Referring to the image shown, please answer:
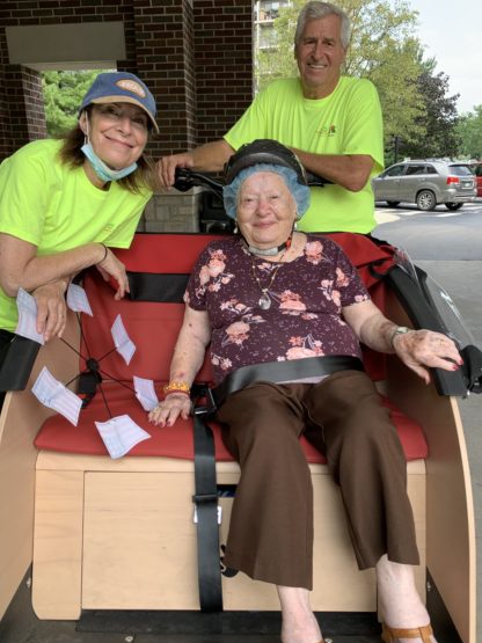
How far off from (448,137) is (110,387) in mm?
32585

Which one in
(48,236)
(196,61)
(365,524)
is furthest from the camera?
(196,61)

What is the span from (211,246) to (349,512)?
100 cm

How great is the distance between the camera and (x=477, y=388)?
5.19 ft

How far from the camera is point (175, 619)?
1715 millimetres

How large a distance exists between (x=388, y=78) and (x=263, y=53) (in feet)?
16.2

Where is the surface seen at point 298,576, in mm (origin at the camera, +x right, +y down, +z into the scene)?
(136, 605, 1436)

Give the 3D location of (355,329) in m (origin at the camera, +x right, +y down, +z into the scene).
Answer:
(0.37, 0.03, 1.99)

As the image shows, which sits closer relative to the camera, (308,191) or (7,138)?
(308,191)

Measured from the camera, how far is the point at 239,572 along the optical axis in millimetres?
1711

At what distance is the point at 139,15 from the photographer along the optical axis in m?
6.15

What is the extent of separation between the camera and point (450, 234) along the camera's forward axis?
438 inches

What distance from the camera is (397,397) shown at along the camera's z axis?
2041 mm

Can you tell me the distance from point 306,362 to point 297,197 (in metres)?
0.58

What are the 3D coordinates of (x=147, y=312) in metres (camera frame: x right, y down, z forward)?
(-0.35, -0.03, 2.26)

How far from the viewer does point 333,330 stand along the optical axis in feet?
6.20

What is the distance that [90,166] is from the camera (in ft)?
6.16

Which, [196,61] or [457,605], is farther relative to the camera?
[196,61]

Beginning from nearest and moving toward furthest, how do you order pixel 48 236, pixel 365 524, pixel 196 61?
pixel 365 524, pixel 48 236, pixel 196 61

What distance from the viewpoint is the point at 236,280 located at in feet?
6.49

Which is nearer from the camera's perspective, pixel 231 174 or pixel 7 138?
pixel 231 174

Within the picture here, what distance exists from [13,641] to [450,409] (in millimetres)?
1310

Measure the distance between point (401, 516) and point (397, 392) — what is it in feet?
2.09
